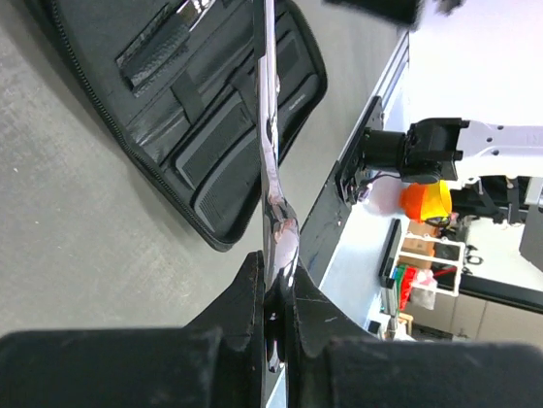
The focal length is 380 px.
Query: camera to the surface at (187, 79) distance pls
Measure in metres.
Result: That's 0.24 metres.
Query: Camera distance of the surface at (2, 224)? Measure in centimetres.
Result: Estimated at 17 centimetres.
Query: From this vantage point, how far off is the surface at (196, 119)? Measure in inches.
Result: That's 10 inches.
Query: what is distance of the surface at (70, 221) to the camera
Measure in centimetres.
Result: Estimated at 20 centimetres.
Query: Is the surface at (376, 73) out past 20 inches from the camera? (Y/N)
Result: Y
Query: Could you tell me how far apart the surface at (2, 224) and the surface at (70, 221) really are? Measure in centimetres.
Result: Approximately 3 centimetres.
